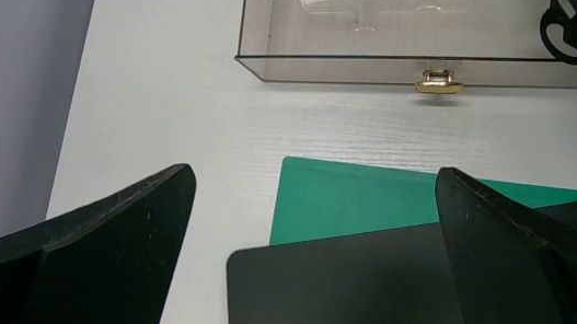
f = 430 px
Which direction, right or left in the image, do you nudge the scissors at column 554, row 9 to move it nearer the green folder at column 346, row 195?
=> Left
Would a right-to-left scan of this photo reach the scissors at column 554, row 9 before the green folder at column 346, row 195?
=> Yes
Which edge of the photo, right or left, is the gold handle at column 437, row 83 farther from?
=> Left
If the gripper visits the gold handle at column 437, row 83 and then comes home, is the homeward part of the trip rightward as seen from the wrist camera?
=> No
